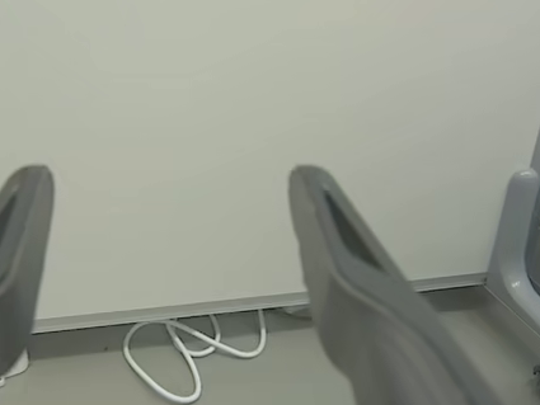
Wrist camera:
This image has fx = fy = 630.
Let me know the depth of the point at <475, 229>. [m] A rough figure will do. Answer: roughly 0.89 meters
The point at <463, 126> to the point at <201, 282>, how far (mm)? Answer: roughly 384 millimeters
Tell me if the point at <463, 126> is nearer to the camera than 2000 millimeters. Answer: yes
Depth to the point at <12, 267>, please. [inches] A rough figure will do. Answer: roughly 3 inches
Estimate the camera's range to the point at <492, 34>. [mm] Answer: roughly 752 millimeters
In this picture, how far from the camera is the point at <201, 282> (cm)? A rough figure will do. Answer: roughly 81 centimeters
